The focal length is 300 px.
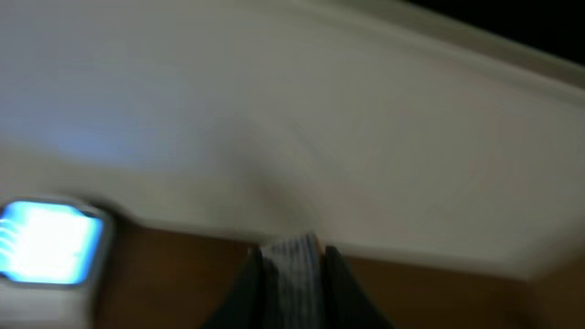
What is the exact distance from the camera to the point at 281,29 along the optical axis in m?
0.260

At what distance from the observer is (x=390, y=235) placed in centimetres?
51.9

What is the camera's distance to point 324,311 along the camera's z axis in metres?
0.060

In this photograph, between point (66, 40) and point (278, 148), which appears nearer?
point (66, 40)

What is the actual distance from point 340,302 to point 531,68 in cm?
39.1

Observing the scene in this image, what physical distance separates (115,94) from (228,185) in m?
0.173

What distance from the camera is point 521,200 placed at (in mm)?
470

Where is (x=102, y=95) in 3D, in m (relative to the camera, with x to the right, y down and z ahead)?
(-0.183, -0.067, 0.289)

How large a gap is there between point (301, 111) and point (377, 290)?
1.149 feet

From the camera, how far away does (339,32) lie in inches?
10.48

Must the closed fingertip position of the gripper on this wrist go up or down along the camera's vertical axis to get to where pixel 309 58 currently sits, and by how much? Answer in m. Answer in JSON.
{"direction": "up", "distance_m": 0.134}

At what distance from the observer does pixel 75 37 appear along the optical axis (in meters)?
0.250

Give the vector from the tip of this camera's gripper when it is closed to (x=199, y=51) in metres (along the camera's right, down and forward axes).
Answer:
(-0.082, -0.136, 0.173)

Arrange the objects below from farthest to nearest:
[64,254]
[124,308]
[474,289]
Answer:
[474,289] > [124,308] > [64,254]

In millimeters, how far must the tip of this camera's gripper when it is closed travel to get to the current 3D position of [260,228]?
388

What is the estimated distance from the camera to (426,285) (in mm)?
535

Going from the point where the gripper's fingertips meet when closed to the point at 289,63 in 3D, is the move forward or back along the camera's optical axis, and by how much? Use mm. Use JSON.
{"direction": "forward", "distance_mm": 188}

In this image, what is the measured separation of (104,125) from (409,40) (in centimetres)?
32.0

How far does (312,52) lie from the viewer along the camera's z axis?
0.910 ft

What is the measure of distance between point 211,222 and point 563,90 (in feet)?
1.583

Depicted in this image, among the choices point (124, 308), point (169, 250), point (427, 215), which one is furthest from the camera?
point (427, 215)

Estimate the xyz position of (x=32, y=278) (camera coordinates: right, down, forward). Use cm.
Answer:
(-26.2, 11.7, 29.9)

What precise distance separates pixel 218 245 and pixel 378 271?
0.928 ft

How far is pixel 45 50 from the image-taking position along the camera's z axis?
10.06 inches

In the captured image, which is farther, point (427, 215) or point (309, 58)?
point (427, 215)

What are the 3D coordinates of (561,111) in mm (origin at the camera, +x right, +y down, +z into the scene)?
(326, -62, 352)
